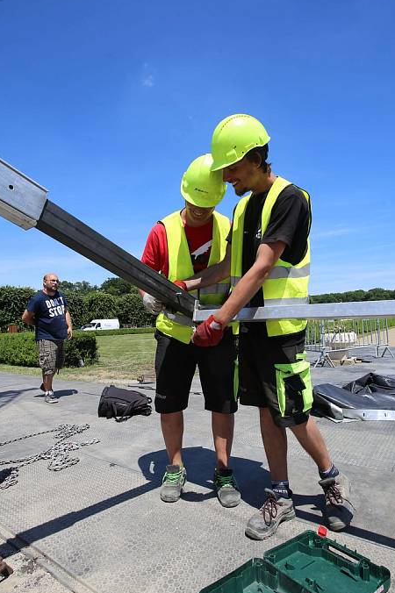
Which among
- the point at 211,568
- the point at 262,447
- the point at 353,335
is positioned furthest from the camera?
the point at 353,335

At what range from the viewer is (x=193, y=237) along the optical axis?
2653 millimetres

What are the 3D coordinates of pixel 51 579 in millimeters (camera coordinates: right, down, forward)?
(-640, 1240, 1752)

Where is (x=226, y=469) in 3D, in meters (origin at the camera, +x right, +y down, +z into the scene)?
(0.19, 1.09, 2.53)

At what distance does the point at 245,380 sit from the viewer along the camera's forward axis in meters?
2.31

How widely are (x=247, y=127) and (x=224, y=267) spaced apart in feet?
2.78

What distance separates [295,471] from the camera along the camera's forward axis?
2.85 metres

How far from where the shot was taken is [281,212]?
6.53ft

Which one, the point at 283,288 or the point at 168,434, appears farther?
the point at 168,434

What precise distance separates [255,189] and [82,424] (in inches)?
127

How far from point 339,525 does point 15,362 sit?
1281cm

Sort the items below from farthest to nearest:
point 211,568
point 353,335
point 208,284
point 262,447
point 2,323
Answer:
point 2,323 → point 353,335 → point 262,447 → point 208,284 → point 211,568

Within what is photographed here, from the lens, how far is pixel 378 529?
6.69ft

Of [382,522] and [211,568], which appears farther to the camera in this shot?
[382,522]

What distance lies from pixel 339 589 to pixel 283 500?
583 millimetres

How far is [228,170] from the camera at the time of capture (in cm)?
213

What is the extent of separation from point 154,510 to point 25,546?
27.0 inches

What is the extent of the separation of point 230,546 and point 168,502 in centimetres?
58

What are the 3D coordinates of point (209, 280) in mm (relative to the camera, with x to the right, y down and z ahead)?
(76, -103, 2597)

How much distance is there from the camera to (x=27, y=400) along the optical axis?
5793mm

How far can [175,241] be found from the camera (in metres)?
2.58

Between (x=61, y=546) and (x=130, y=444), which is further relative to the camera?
(x=130, y=444)

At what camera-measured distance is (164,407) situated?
2590 mm
